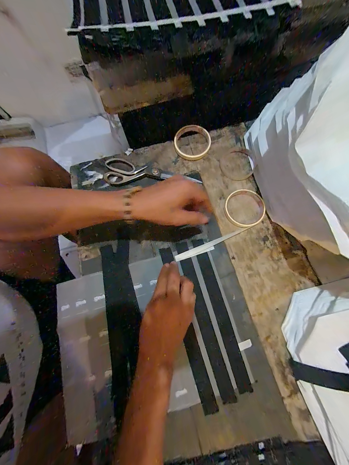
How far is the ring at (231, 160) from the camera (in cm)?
37.7
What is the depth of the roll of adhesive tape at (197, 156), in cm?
38.2
